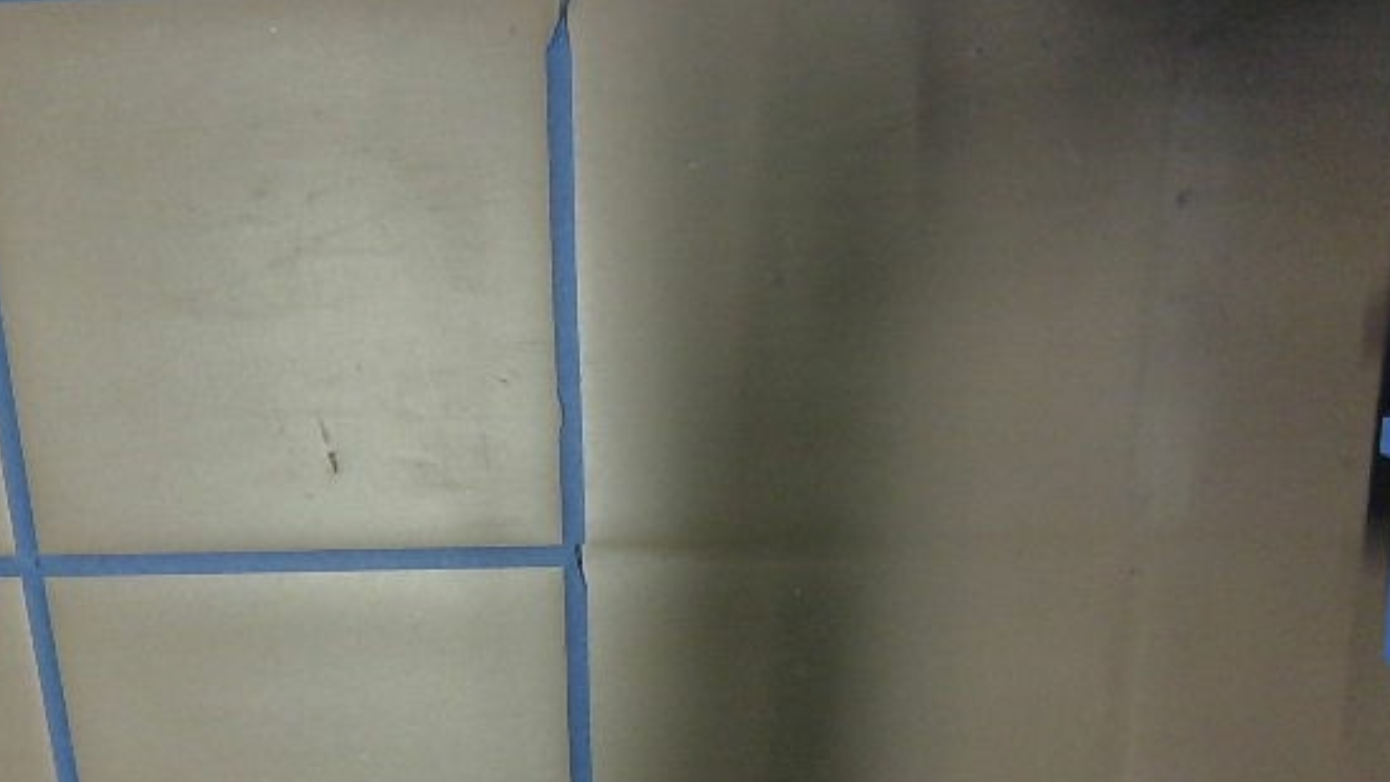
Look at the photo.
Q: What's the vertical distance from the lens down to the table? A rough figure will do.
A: 47 centimetres.
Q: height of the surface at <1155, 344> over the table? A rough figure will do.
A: 0 centimetres.
